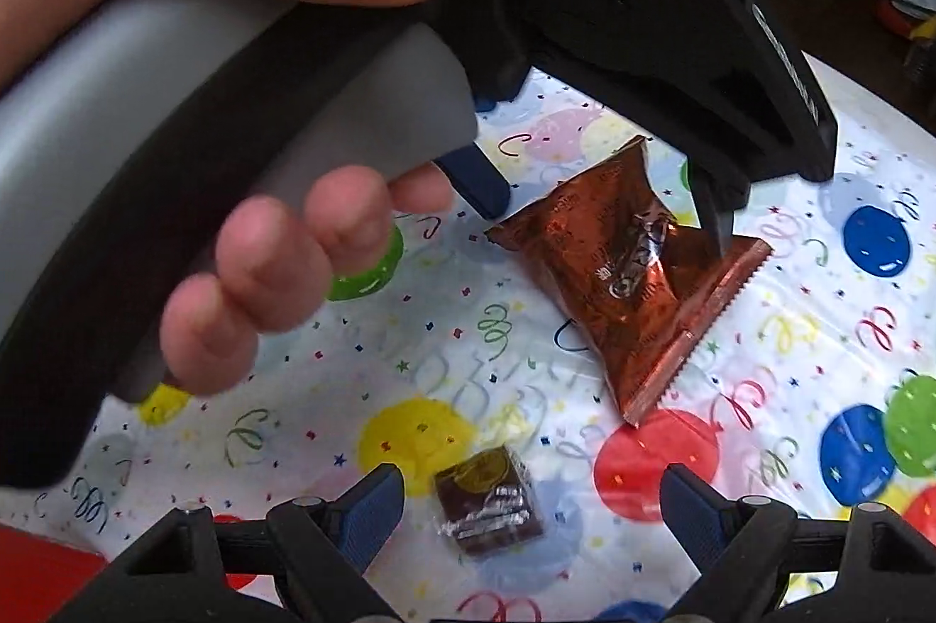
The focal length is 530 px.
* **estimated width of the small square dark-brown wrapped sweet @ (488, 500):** 30 millimeters
